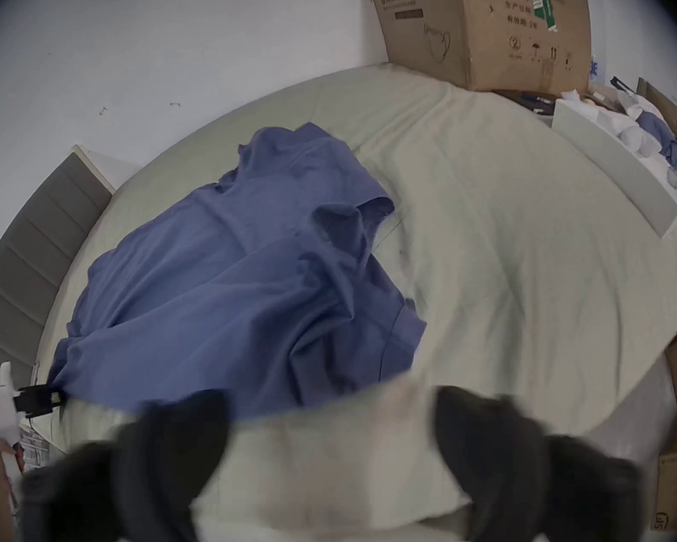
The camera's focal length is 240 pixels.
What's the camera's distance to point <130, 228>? ~430 millimeters
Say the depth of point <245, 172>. ~341 millimeters
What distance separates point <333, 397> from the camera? ~160 millimeters
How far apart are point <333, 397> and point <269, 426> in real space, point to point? ~54 millimeters
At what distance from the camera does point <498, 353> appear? ~139 millimeters
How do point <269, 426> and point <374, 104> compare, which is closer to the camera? Point <269, 426>
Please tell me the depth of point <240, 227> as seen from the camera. ~275 millimeters
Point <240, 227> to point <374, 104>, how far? ~387 millimeters
